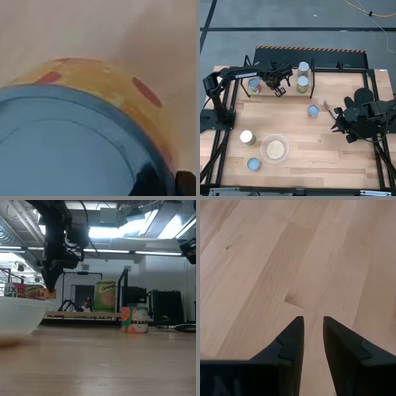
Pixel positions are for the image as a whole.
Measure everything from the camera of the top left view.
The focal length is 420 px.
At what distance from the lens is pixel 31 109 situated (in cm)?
11.3

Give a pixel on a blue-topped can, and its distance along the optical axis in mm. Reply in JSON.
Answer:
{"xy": [49, 178], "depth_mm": 117}

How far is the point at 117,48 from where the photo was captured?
0.545 feet

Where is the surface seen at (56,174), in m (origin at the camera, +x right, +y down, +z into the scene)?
(-0.011, 0.022, 0.116)

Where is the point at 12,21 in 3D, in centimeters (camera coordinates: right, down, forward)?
(-3.5, -3.2, 17.7)

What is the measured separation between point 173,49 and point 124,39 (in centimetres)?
2.0

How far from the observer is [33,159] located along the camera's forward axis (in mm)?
117

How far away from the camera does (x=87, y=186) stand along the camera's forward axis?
11.5 cm

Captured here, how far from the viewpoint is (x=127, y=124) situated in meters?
0.10

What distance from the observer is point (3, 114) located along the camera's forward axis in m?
0.12

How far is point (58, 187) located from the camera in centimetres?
11.7

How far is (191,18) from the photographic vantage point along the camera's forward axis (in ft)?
0.51
